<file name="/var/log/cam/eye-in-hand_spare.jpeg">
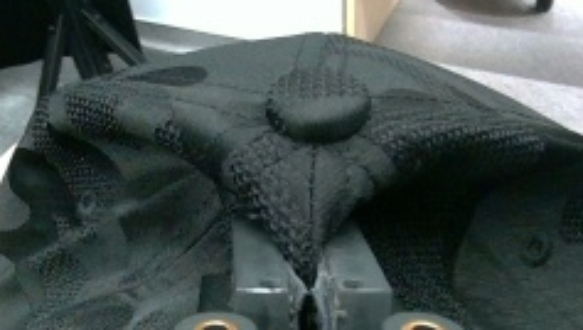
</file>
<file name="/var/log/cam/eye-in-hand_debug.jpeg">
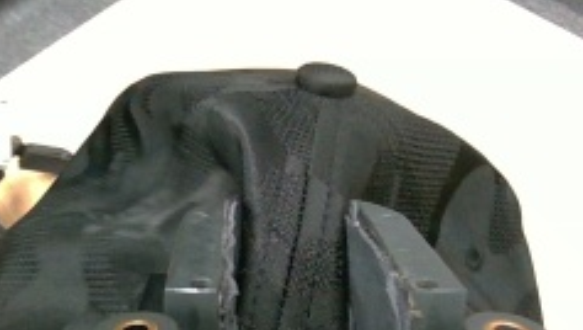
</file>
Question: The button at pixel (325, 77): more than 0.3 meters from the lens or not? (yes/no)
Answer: No

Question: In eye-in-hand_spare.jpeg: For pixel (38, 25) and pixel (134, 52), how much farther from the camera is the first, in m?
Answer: Depth difference is 0.28 meters.

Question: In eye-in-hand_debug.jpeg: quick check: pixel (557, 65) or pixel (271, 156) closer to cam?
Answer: Pixel (271, 156) is closer.

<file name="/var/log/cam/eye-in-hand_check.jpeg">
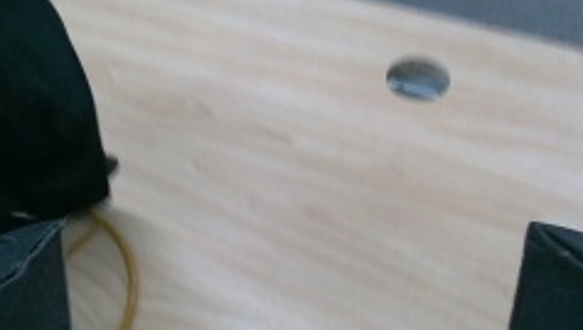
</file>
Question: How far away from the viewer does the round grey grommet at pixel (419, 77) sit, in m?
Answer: Somewhere near 0.46 meters.

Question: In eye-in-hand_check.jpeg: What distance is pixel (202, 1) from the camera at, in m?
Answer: About 0.54 meters.

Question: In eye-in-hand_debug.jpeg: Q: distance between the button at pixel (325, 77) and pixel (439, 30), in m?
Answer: roughly 0.40 meters

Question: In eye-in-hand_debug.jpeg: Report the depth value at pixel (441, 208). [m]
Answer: 0.17 meters from the camera.

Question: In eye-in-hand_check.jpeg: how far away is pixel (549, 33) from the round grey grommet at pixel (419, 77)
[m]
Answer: Around 1.15 meters.

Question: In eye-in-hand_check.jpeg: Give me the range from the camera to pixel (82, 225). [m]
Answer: About 0.36 meters.

